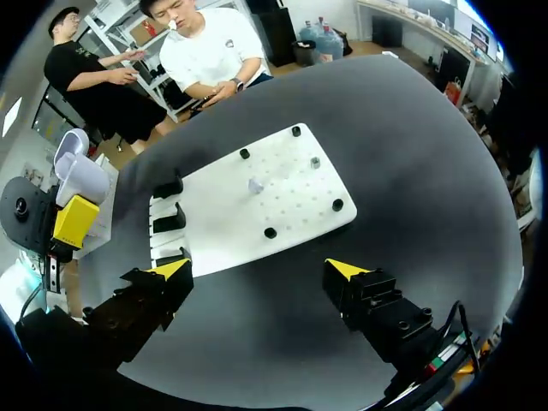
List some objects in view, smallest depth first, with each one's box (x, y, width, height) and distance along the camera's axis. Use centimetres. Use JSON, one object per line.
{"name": "black cylindrical peg", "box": [332, 199, 12, 13], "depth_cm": 18.6}
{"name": "black plastic clip", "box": [156, 247, 34, 20], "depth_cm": 20.2}
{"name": "white perforated board", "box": [150, 124, 207, 153], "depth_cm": 21.5}
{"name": "black plastic clip", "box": [152, 203, 34, 31], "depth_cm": 22.6}
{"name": "black plastic clip", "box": [152, 169, 31, 30], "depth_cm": 25.5}
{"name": "black trash bin", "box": [292, 40, 24, 27], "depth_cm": 136.0}

